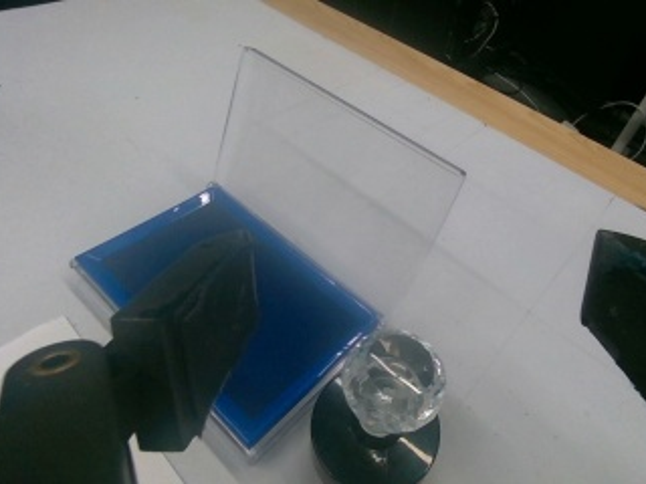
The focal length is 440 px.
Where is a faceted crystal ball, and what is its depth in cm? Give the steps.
Position in the image: (392, 376)
Edge pixels: (351, 410), (437, 356)
Size in the image = √((437 − 351)² + (410 − 356)²) = 102 px
Actual size ≈ 3.2 cm
Distance = focal length × actual size ÷ size in the image = 440 × 3.2 ÷ 102 = 13.8 cm
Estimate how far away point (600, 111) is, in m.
1.620
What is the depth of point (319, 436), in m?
0.172
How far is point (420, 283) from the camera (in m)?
0.256
